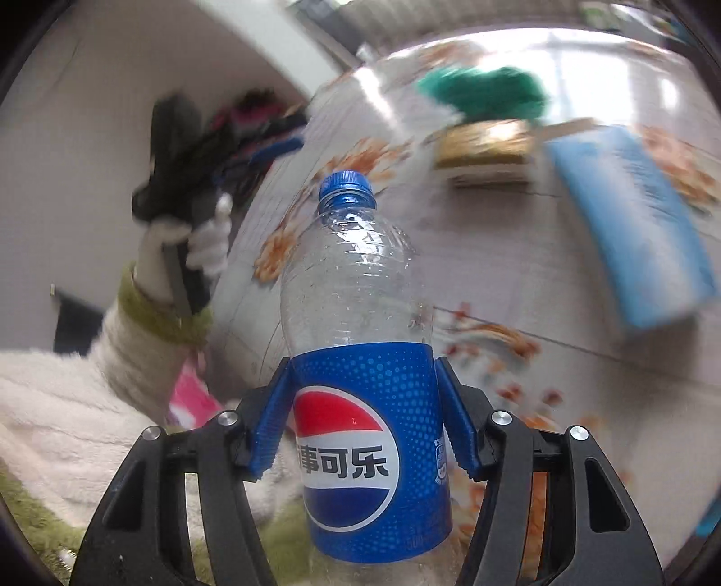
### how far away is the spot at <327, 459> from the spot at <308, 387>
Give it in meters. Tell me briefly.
About 0.027 m apart.

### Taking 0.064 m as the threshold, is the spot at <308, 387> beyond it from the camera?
yes

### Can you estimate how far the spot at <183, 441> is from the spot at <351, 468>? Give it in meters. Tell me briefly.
~0.058 m

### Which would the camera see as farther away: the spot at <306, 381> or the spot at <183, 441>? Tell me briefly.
The spot at <306, 381>, by depth.

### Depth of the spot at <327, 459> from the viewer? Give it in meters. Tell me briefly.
Roughly 0.084 m from the viewpoint.

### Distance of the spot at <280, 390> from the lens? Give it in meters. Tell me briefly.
Somewhere near 0.098 m.

